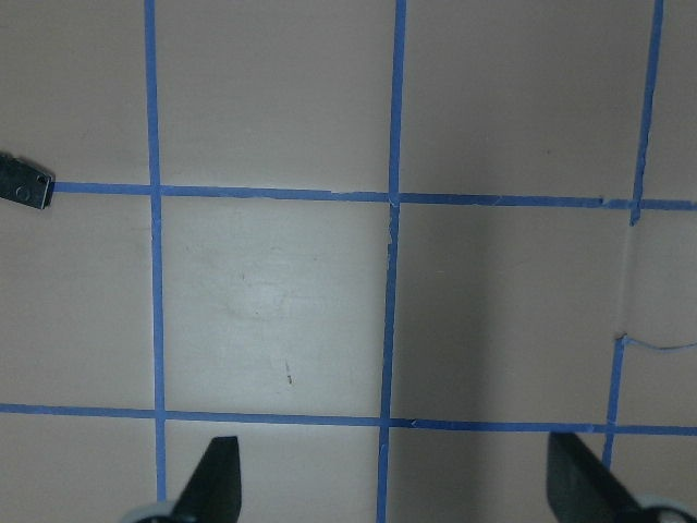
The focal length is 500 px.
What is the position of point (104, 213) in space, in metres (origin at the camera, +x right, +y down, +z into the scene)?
(-0.252, -0.051, 0.514)

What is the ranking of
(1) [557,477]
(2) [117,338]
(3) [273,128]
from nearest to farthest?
1. (1) [557,477]
2. (3) [273,128]
3. (2) [117,338]

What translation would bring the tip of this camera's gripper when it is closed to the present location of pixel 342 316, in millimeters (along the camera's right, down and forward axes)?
(-22, -2, 367)

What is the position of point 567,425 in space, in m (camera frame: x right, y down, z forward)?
(0.233, 0.174, 0.542)

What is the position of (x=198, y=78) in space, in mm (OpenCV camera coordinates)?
(-149, -180, 494)

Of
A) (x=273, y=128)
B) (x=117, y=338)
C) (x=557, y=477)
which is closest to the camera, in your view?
(x=557, y=477)

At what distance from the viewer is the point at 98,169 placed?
508 mm

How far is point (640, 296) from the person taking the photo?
1.710 ft

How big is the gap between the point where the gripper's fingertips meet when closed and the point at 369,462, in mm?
422

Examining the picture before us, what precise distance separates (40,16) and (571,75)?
0.517 meters

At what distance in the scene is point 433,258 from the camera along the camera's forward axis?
1.698 feet

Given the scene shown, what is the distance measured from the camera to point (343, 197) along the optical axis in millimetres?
509

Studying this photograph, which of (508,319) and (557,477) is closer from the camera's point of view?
(557,477)

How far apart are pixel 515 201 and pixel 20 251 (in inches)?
20.08

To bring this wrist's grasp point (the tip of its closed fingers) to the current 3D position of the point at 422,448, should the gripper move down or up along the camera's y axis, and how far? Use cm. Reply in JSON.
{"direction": "down", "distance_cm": 14.3}

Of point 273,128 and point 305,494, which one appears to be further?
point 305,494

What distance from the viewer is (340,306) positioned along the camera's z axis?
0.526 m

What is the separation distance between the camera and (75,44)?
490 millimetres

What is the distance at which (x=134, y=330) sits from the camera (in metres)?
0.532

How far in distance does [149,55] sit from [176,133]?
0.078m

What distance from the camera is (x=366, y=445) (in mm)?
548

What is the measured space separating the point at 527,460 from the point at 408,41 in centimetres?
45.3

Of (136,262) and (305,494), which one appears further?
(305,494)

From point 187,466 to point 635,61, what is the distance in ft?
2.038

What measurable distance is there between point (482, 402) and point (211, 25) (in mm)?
470

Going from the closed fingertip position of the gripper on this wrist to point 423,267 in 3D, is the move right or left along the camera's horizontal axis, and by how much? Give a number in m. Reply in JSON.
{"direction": "right", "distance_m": 0.061}

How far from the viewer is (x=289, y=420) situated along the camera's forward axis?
545 millimetres
